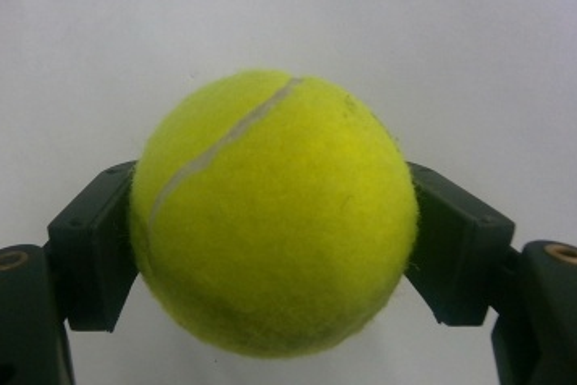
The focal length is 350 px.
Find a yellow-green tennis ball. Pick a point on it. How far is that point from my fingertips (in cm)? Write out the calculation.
Where the fingertips would meet: at (266, 211), depth ~ 11.2 cm
Yellow-green tennis ball: at (273, 209), depth ~ 6.7 cm
Forward = object depth - fingertip depth = 6.7 - 11.2 = -4.5 cm
Right of the fingertips ~ -0.2 cm
Down from the fingertips ~ -0.3 cm
Total distance = sqrt(forward**2 + right**2 + down**2) = sqrt((-4.5)**2 + (-0.2)**2 + (-0.3)**2) = 4.5 cm
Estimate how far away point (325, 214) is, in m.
0.07
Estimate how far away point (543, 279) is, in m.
0.06
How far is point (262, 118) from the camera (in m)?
0.07
